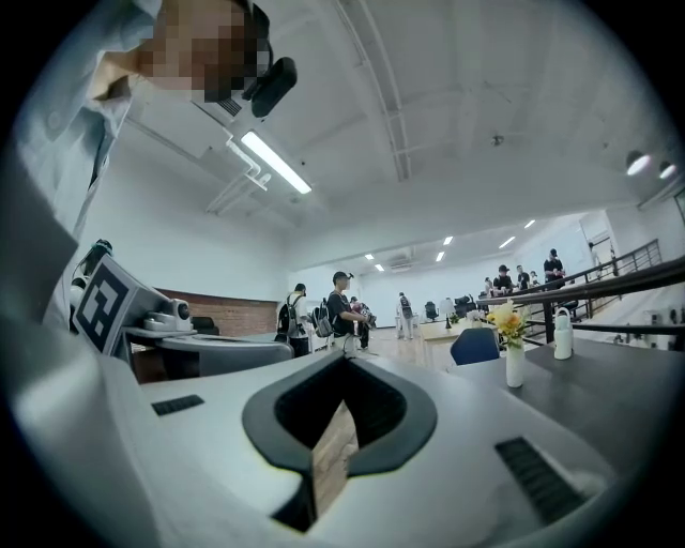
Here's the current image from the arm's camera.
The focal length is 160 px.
**Which is the far one, pixel (x=478, y=203) or pixel (x=400, y=356)?**
Pixel (x=400, y=356) is farther.

**What's the distance to pixel (x=330, y=176) from the camera position? Roughly is fine.**
That's 2.6 metres.

**Quick sanity check: pixel (x=256, y=302) more than 6 metres out from the camera?**
no

**depth from camera for pixel (x=432, y=272)
Roughly is fine.**
I'd say 5.5 metres.

**Give me the depth of pixel (x=381, y=153). Roughly is fine.**
About 2.1 metres.

**Compute the depth of pixel (x=253, y=203) in camera coordinates. Roughly is fine.**
It's roughly 2.7 metres from the lens.

